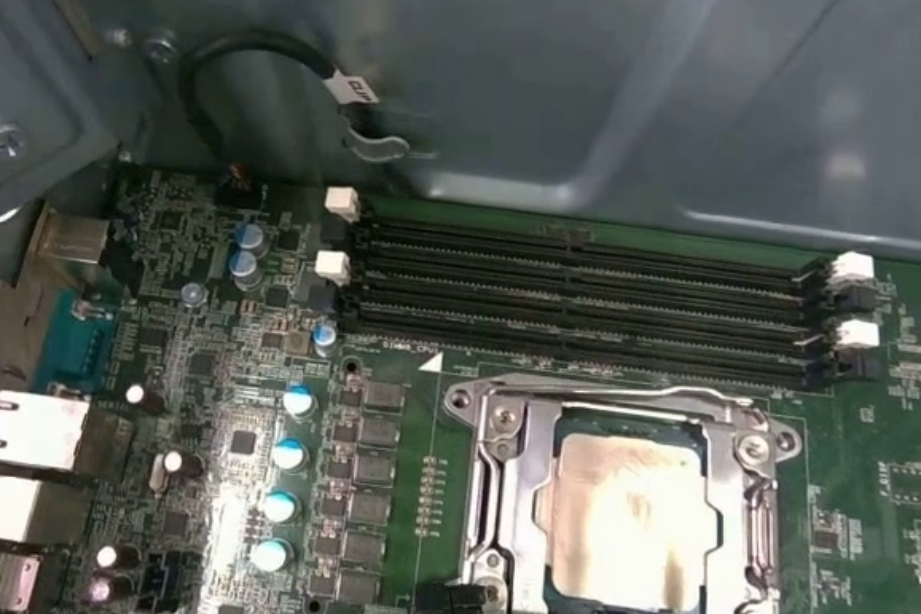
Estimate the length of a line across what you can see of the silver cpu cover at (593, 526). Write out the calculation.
Real size ~ 8.2 cm
Edges: (468, 517), (775, 539)
Apparent size = sqrt((775 - 468)**2 + (539 - 517)**2) = 308 px
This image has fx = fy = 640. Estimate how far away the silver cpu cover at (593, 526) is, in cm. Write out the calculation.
Distance = focal length * real size / apparent size = 640 * 8.2 / 308 = 17.0 cm
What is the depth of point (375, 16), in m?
0.138
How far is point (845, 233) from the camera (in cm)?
19.1
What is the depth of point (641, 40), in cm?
13.4
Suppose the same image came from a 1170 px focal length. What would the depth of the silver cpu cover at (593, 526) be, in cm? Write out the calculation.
Distance = focal length * real size / apparent size = 1170 * 8.2 / 308 = 31.1 cm
